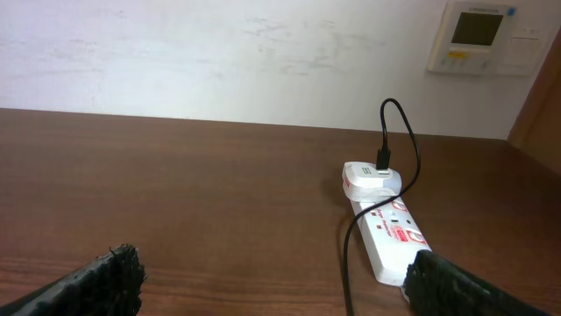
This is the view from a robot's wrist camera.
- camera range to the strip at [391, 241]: 30.5 centimeters
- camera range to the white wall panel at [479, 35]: 53.3 centimeters
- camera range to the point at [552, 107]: 54.0 centimeters
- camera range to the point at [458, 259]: 32.4 centimeters
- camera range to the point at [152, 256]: 29.8 centimeters
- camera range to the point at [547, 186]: 48.1 centimeters
